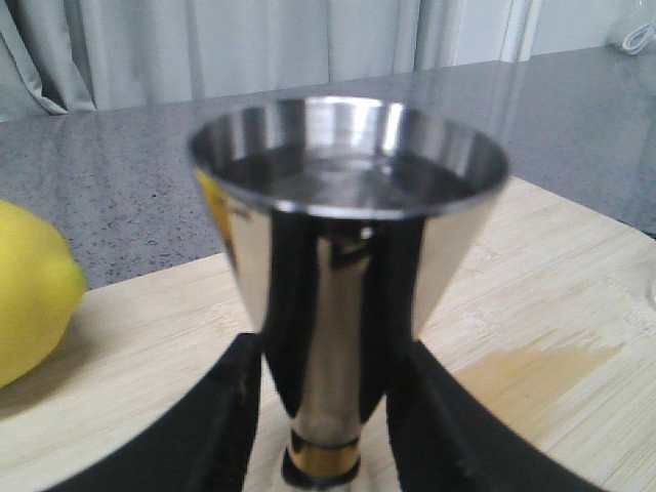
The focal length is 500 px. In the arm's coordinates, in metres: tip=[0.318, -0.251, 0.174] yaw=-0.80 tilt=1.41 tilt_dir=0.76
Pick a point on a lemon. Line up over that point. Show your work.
Lemon: at (42, 279)
Going straight down, the gripper lands at: (326, 368)
Gap right in the picture: about -0.084 m
Gap up in the picture: about 0.041 m
Picture right, in the arm's axes = (cos(yaw), sin(yaw)) = (cos(-0.80), sin(-0.80)) = (0.697, -0.717)
Picture up, in the arm's axes = (-sin(yaw), cos(yaw)) = (0.717, 0.697)
Move = gap right * picture right + gap up * picture up = -0.084 * (0.697, -0.717) + 0.041 * (0.717, 0.697) = (-0.029, 0.089) m
Target = tip + move = (0.318, -0.251) + (-0.029, 0.089) = (0.289, -0.162) m
Distance to move = sqrt((-0.029)^2 + 0.089^2) = 0.094 m
Already lined up (within 0.02 m)? 0.094 >= 0.02, so no
